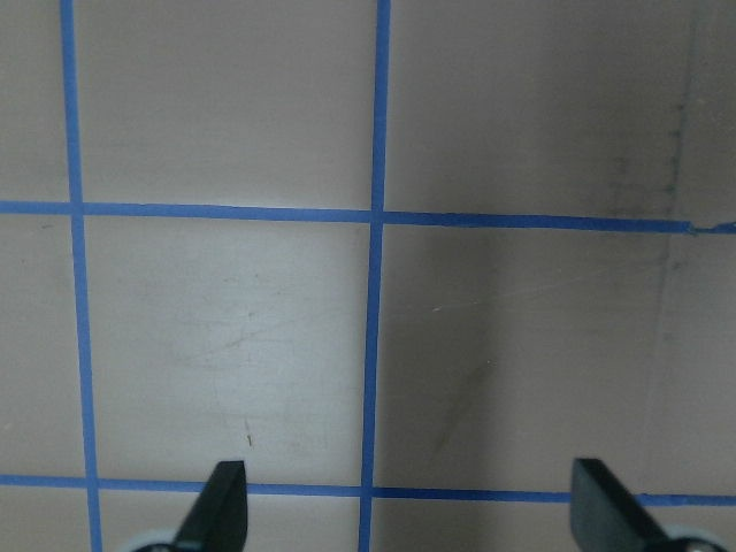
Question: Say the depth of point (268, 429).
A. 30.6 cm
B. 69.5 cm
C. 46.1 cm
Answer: C.

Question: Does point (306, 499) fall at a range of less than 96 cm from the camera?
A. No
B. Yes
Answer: B.

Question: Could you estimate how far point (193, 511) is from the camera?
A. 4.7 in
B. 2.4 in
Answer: A.

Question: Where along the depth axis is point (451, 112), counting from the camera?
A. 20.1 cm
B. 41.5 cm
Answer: B.

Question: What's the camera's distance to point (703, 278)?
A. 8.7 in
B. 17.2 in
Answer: B.

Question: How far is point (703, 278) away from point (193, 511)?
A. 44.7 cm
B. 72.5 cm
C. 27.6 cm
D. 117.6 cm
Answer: A.

